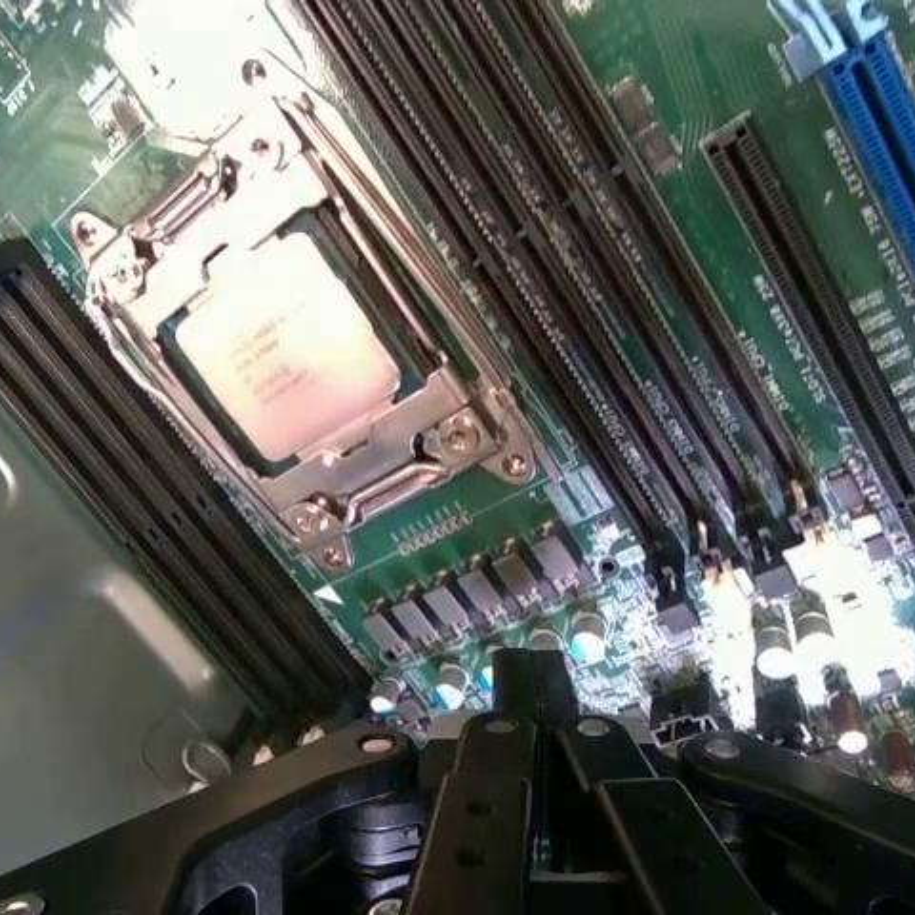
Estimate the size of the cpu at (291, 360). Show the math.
True size: about 3.9 cm
Endpoints: (229, 273), (339, 427)
Size in the image = sqrt((339 - 229)^2 + (427 - 273)^2) = 189 px
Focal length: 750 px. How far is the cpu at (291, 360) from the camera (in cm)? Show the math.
Depth = focal length * true size / size in the image = 750 * 3.9 / 189 = 15.5 cm
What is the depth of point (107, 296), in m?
0.17
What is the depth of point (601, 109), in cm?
12.9
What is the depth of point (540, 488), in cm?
16.9
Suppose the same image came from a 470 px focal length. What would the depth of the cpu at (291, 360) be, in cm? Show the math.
Depth = focal length * true size / size in the image = 470 * 3.9 / 189 = 9.7 cm
